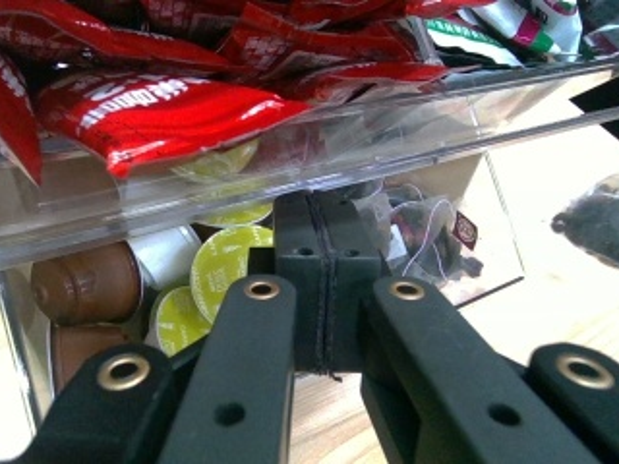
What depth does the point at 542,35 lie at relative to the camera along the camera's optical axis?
0.528 ft

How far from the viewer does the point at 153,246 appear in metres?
0.192

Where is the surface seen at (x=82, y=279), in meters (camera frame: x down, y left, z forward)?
(0.021, 0.099, 0.176)

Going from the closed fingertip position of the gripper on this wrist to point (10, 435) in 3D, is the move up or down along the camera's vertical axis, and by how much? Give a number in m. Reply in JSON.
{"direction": "down", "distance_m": 0.099}

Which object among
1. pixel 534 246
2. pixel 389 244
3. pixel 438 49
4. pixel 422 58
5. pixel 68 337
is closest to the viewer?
pixel 422 58

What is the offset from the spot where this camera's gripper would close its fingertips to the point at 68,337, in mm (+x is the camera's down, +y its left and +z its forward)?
(35, 99, 48)

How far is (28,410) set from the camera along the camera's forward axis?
0.465 feet

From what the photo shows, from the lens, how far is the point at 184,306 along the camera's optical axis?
190mm

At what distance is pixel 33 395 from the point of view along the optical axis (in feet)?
0.469

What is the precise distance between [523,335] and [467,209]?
125 mm

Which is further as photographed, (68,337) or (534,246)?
(534,246)

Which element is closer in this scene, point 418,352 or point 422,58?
point 418,352

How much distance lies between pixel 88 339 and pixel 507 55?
19.8cm

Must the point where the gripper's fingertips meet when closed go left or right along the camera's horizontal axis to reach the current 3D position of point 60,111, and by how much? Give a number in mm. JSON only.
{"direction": "left", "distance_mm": 43}

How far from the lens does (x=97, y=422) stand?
0.160 ft

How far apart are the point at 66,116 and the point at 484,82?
11.8 centimetres

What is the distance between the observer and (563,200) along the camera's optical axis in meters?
0.438

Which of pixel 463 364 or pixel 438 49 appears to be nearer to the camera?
pixel 463 364

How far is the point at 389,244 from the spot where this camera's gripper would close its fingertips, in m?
0.146

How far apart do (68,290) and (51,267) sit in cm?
1.3

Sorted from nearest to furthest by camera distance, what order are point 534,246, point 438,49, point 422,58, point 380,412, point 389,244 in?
point 380,412 < point 422,58 < point 438,49 < point 389,244 < point 534,246

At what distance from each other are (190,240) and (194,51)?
0.412ft

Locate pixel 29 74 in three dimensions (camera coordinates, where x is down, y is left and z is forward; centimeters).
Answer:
(-3.0, 5.4, 7.7)

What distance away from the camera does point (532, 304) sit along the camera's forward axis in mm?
347

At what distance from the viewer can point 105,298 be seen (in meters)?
0.182

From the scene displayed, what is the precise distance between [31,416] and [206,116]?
14.6 centimetres

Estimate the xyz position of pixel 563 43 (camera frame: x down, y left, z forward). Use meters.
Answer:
(-0.071, -0.095, 0.163)
